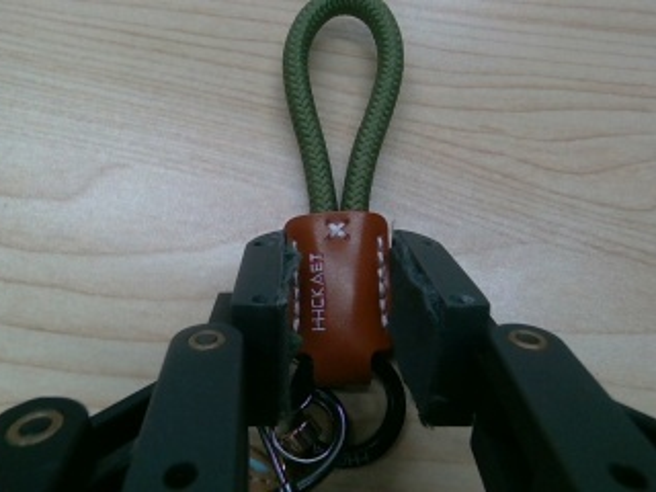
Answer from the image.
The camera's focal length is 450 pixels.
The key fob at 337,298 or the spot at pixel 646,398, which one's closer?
key fob at 337,298

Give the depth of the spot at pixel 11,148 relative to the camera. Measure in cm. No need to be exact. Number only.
12

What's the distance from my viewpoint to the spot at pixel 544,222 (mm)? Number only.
119

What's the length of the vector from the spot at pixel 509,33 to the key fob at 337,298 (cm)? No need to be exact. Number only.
10

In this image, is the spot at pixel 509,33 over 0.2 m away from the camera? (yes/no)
No

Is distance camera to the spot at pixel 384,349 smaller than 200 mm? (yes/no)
Yes

